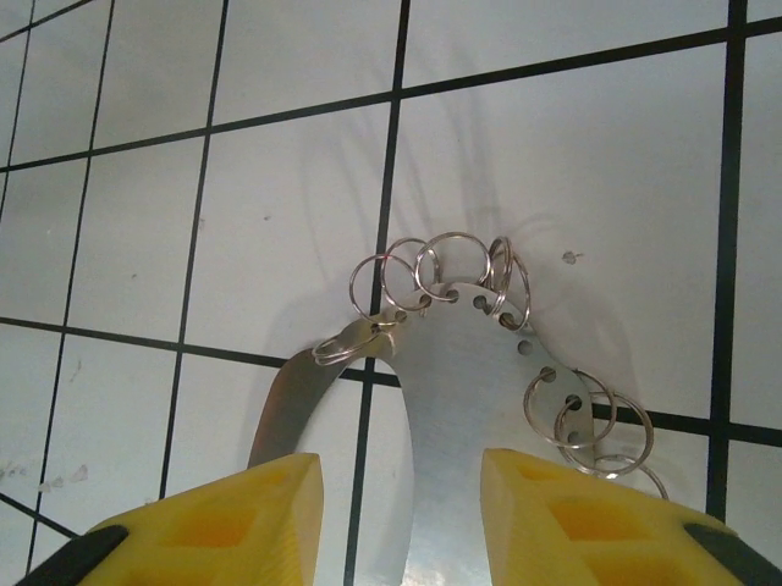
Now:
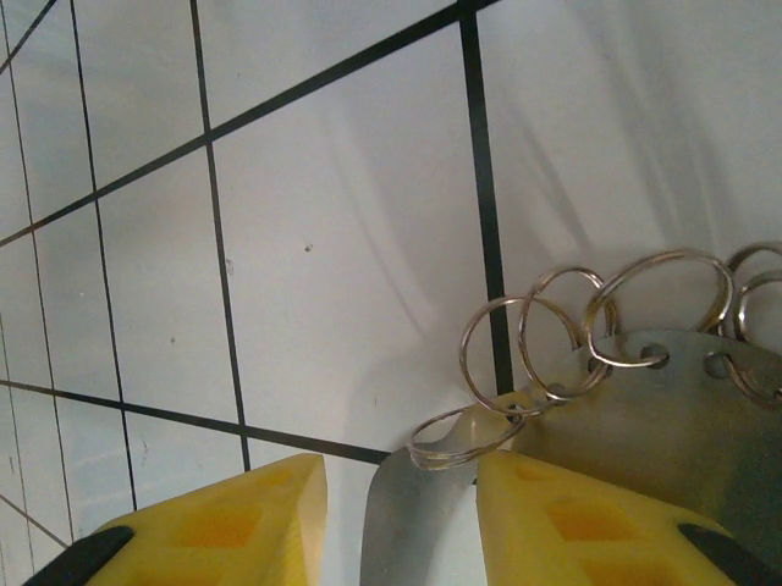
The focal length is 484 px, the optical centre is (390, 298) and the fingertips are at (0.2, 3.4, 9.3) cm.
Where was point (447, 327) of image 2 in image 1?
[344, 275]
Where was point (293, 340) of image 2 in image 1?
[239, 280]
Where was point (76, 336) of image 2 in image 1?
[31, 268]
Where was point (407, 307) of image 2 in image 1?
[322, 261]
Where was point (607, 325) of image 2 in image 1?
[435, 276]
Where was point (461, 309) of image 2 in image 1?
[354, 262]
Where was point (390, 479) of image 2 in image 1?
[289, 376]
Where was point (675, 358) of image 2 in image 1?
[461, 297]
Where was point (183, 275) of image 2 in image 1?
[158, 226]
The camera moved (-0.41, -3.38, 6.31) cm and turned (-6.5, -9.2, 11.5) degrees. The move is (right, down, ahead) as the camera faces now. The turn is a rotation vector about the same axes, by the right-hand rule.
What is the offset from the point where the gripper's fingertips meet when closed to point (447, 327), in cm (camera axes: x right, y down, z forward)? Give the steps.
Match in image 1: (344, 275)
Lens distortion: small
Without the rotation = (344, 275) rotated by (6.5, 9.2, -11.5) degrees = (412, 222)
Parallax in y = 222 - 327 = -105 px
Pixels from centre = 222 - 298 = -76 px
Depth = (focal length * move down - pixels from centre * move ahead) / parallax = (484 * (-3.38) - (-76) * 6.31) / (-105) = (-1635.92 - (-479.56)) / (-105) = -1156.36 / (-105) = 11.0 cm
Right of the camera = (x - centre x) * depth / focal length = (447 - 390) * 11.0 / 484 = 1.3 cm
Down from the camera = (y - centre y) * depth / focal length = (327 - 298) * 11.0 / 484 = 0.7 cm
From the fingertips = (right, down, depth) - fingertips = (1.3, 0.7, 11.0) - (0.2, 3.4, 9.3) = (1.1, -2.7, 1.7) cm
Between the fingers? no
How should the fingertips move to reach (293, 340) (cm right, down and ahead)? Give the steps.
Match in image 1: (239, 280)
Lens distortion: small
Without the rotation = (239, 280) rotated by (6.5, 9.2, -11.5) degrees = (314, 249)
Parallax in y = 249 - 340 = -91 px
Pixels from centre = 249 - 298 = -49 px
Depth = (focal length * move down - pixels from centre * move ahead) / parallax = (484 * (-3.38) - (-49) * 6.31) / (-91) = (-1635.92 - (-309.19)) / (-91) = -1326.73 / (-91) = 14.6 cm
Right of the camera = (x - centre x) * depth / focal length = (293 - 390) * 14.6 / 484 = -2.9 cm
Down from the camera = (y - centre y) * depth / focal length = (340 - 298) * 14.6 / 484 = 1.3 cm
From the fingertips = (right, down, depth) - fingertips = (-2.9, 1.3, 14.6) - (0.2, 3.4, 9.3) = (-3.1, -2.1, 5.3) cm
Between the fingers? no
